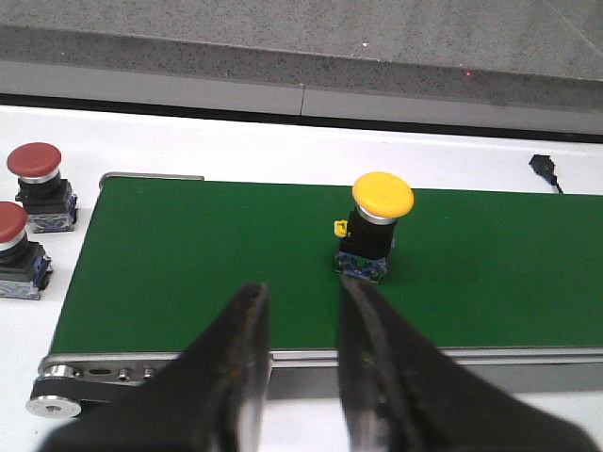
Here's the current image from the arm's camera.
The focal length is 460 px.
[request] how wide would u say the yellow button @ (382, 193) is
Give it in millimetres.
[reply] I'd estimate 37 millimeters.
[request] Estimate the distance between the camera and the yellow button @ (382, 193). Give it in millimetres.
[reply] Close to 282 millimeters.
